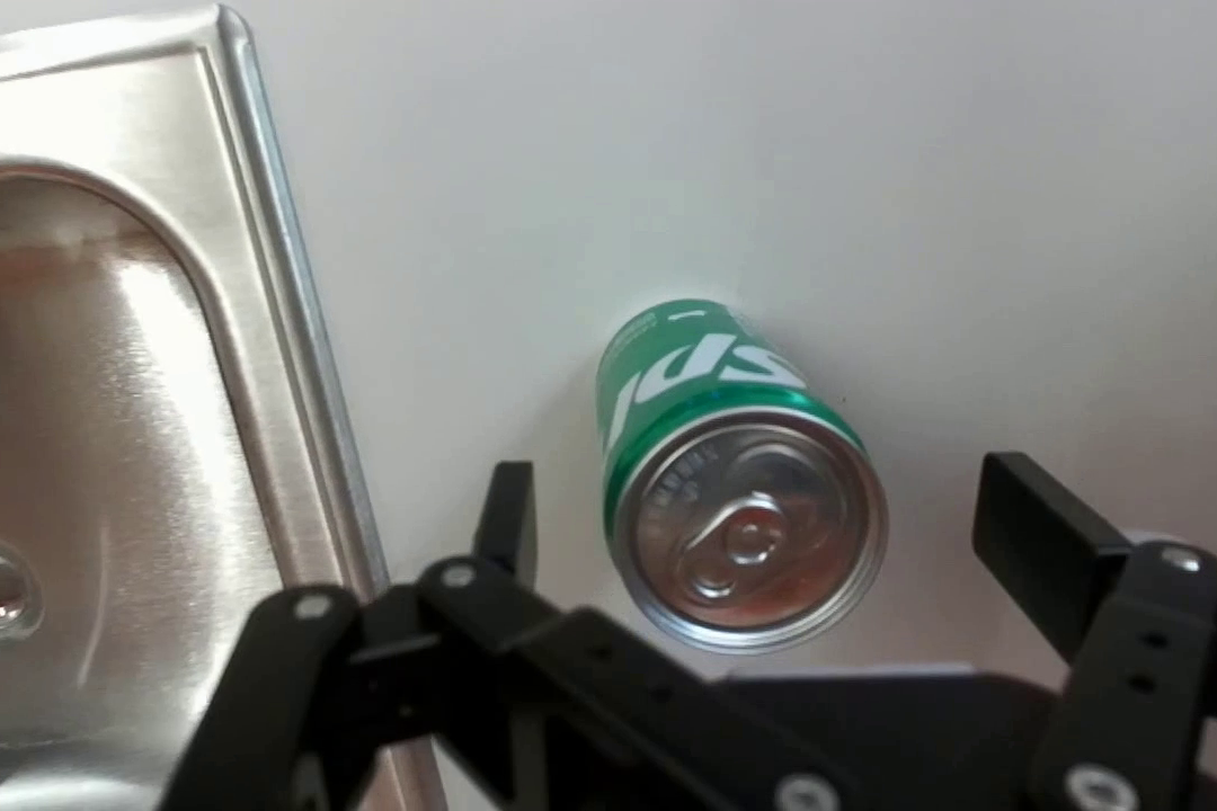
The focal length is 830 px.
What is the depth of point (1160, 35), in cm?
23.8
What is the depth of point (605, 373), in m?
0.244
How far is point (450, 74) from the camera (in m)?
0.236
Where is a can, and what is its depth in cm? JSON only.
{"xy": [746, 514], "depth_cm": 17.5}
